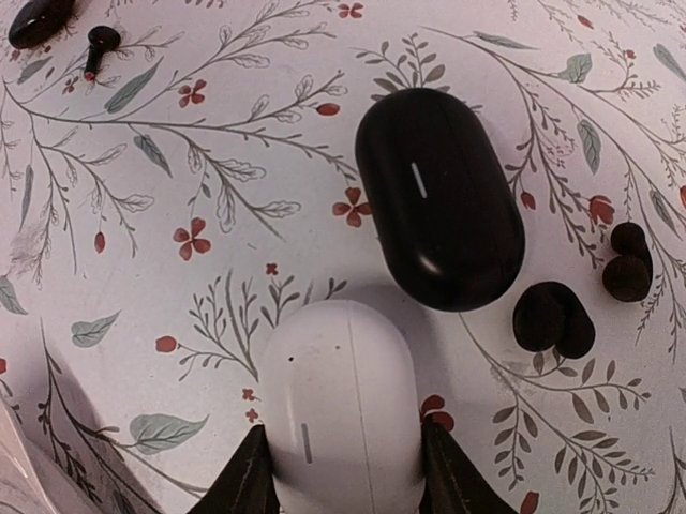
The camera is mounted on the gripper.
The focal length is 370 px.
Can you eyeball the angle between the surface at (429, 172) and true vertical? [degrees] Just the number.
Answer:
86
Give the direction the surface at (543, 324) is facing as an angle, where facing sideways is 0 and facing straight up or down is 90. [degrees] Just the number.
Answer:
84
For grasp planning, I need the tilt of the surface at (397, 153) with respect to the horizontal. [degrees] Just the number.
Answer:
18
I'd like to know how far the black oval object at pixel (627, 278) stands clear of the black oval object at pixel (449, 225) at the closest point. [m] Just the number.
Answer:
0.034
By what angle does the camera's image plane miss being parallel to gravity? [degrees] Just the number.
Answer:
77
